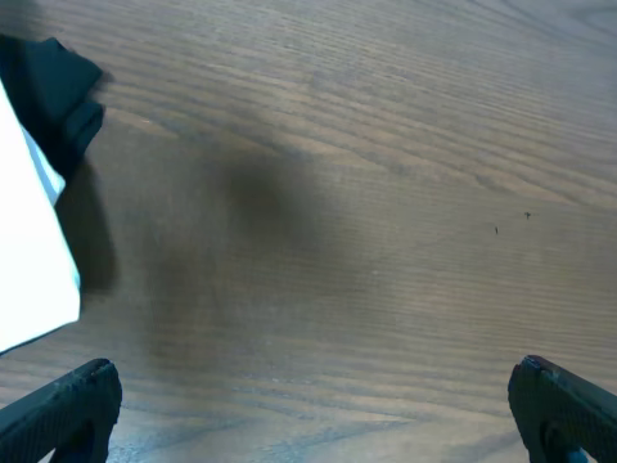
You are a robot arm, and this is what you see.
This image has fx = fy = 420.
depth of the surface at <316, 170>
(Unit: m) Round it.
0.31 m.
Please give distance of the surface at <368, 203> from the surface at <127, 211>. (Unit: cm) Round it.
17 cm.
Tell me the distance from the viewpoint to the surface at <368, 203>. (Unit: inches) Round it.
12 in.
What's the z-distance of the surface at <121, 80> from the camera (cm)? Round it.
30 cm.
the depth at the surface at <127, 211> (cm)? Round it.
27 cm.
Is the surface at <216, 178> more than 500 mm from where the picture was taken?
Nope.
